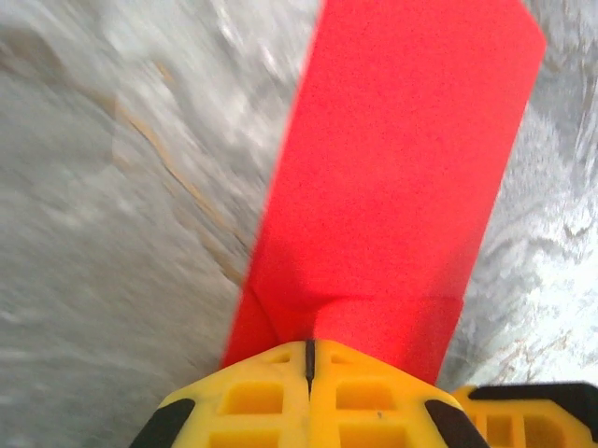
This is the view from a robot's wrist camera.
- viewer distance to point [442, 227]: 12.1 cm
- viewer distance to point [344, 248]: 9.6 cm
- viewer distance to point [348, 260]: 9.8 cm
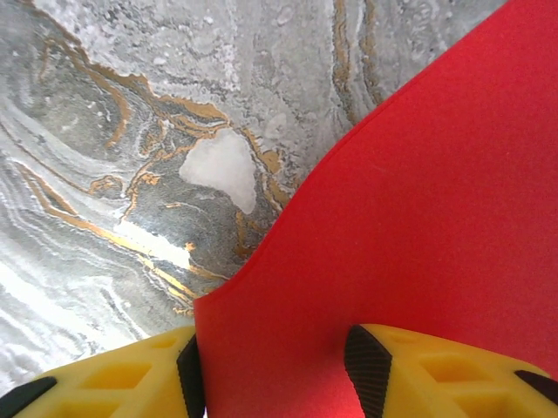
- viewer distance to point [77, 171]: 9.3 cm
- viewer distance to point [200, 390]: 8.7 cm
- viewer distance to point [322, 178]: 8.1 cm
